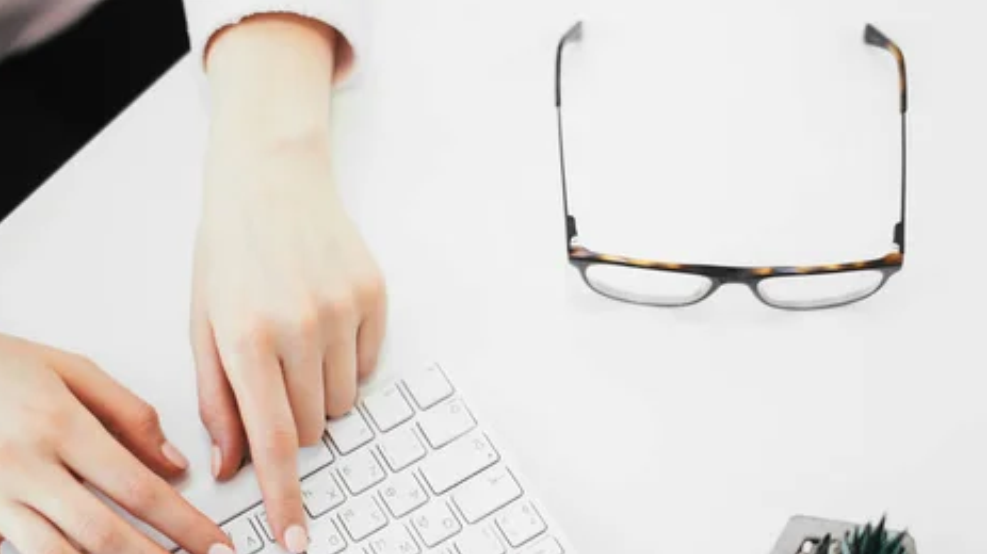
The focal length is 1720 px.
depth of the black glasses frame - 71.9 cm
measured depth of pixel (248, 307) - 72.1 cm
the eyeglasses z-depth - 72.2 cm
